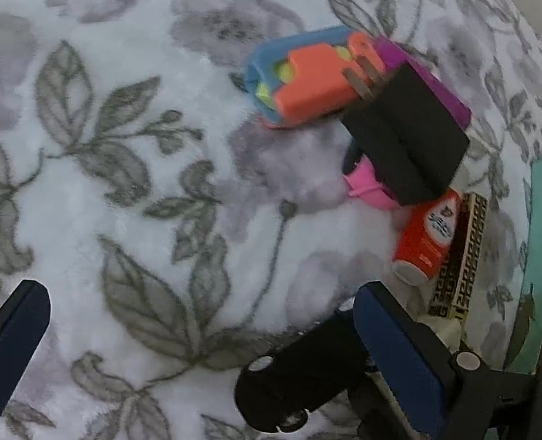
From this vantage point, how far off is the surface at (22, 96)?
Answer: 0.123 m.
Give me the range from the camera to the surface at (350, 239).
Answer: 0.172 m.
What's the camera's distance to the surface at (247, 435)?
Answer: 0.146 m.
please estimate depth for the surface at (278, 208)
Answer: 0.161 m.
